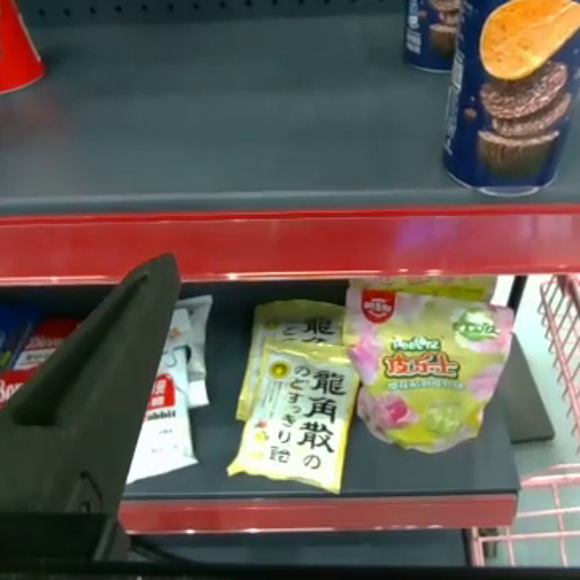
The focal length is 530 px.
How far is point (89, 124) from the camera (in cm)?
36.7
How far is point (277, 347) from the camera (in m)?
0.707
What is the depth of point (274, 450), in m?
0.615
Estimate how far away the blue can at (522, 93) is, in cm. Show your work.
Real size ≈ 6.0 cm
Endpoints: (451, 84), (576, 101)
Size in the image = √((576 − 451)² + (101 − 84)²) = 126 px
Distance = focal length × real size / size in the image = 530 × 6.0 / 126 = 25.2 cm
